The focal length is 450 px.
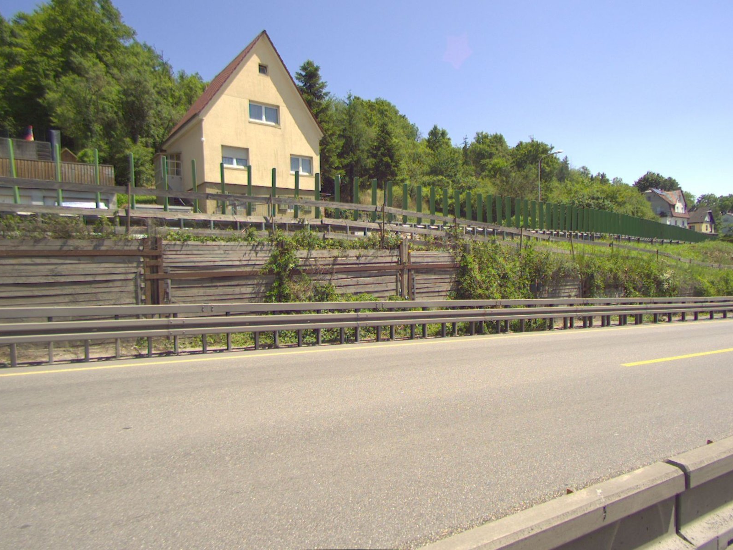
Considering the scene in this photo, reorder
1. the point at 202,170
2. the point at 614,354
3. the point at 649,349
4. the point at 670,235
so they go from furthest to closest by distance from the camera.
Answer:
the point at 670,235
the point at 202,170
the point at 649,349
the point at 614,354

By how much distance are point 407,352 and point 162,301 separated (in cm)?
482

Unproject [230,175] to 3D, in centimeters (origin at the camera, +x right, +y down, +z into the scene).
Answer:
(-767, -541, 2534)

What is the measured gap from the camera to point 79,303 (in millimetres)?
8501

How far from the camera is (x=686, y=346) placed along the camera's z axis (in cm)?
1000

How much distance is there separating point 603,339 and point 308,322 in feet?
23.4

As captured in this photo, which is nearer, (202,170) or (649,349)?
(649,349)

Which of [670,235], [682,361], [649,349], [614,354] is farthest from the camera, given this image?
[670,235]

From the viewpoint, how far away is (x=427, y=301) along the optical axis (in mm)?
11532

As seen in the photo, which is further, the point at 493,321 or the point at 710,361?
the point at 493,321

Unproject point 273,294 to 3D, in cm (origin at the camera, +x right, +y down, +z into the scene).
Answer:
(-220, 44, 1061)

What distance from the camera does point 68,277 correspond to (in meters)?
8.42

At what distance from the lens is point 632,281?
19.2m

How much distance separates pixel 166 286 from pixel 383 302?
485 cm

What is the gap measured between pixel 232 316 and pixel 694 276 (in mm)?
23056

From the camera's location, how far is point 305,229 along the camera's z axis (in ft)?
36.6

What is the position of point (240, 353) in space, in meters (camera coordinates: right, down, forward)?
(-2.34, 1.39, 8.31)

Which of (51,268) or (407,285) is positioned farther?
(407,285)

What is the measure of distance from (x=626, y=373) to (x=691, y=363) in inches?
83.1

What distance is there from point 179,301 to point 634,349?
928cm

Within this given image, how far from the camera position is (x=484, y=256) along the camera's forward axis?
568 inches

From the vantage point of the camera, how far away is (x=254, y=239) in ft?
33.8

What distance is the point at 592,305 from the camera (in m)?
15.0
